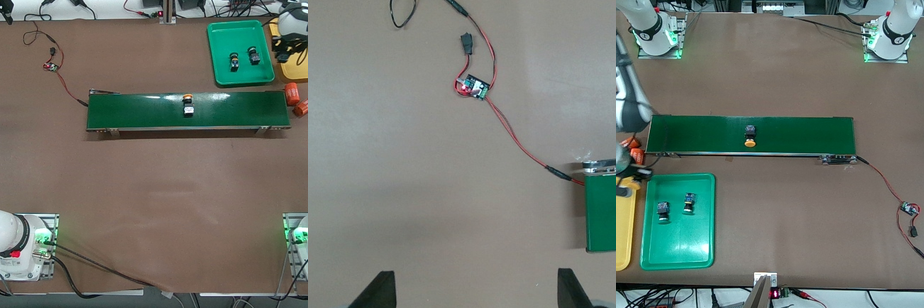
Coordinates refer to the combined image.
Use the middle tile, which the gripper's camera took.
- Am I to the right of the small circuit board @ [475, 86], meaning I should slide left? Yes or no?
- yes
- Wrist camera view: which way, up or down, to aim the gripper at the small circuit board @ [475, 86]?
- up
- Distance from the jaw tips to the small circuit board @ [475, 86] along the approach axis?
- about 40 cm
